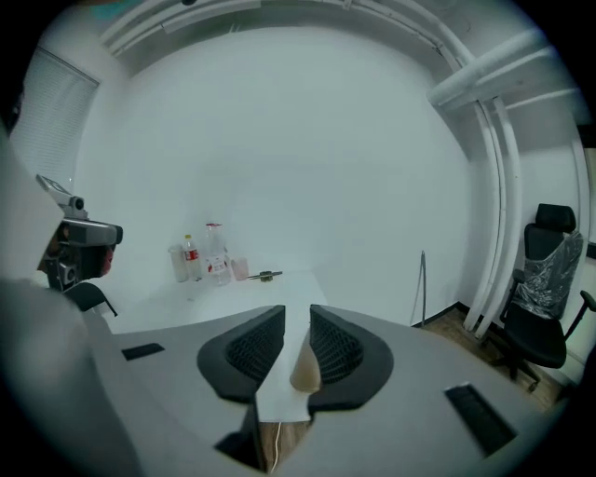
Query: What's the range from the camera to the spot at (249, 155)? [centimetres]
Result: Depth: 63.3 centimetres.
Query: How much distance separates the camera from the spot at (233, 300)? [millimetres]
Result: 513 millimetres.
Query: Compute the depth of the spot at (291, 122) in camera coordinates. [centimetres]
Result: About 62.2 centimetres from the camera.
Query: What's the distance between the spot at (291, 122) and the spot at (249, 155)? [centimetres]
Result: 28.6 centimetres or so.
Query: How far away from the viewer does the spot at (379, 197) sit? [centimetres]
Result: It's about 72.0 centimetres away.
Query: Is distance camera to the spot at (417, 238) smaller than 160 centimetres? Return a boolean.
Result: true
